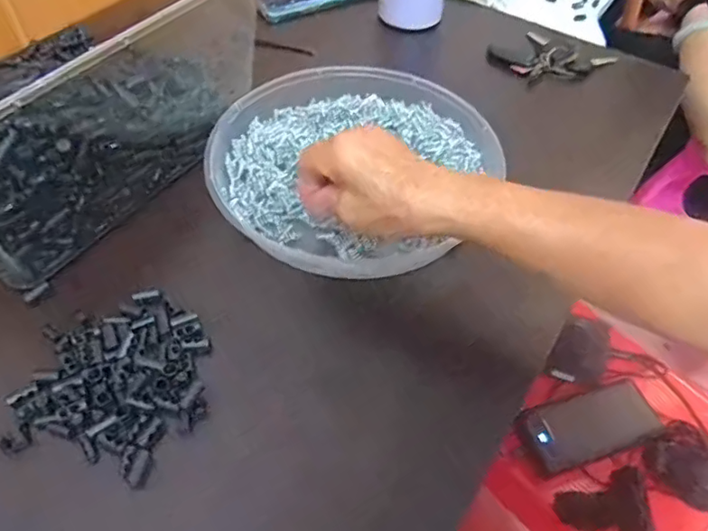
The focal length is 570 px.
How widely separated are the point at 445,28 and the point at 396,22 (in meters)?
0.06

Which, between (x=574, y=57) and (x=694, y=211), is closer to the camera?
(x=574, y=57)

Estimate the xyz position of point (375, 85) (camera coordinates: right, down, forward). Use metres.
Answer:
(0.020, -0.170, 0.537)

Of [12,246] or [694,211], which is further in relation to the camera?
[694,211]

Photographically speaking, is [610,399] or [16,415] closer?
[16,415]

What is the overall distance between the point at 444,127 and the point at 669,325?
0.27 meters

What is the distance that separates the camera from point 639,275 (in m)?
0.31

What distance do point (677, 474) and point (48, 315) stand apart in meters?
0.59

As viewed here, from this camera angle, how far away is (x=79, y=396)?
0.34 m

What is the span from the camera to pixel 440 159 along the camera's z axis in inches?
19.18

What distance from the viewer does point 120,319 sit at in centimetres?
38.7

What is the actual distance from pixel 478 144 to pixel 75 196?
321 mm

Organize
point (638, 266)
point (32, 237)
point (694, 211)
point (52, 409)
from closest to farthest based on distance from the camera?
point (638, 266), point (52, 409), point (32, 237), point (694, 211)

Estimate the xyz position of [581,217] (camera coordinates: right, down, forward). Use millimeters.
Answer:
(129, -27, 324)

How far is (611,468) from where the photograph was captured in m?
0.61

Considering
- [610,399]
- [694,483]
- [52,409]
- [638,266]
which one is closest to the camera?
[638,266]

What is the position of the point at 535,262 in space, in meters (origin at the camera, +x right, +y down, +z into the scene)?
(0.106, -0.002, 0.334)

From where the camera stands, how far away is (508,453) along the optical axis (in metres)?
0.63

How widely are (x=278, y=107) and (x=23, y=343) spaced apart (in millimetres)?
290

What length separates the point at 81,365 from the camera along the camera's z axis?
0.36m

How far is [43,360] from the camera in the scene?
37.2cm

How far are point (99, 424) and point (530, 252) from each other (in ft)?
0.89

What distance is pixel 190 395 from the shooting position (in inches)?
13.83
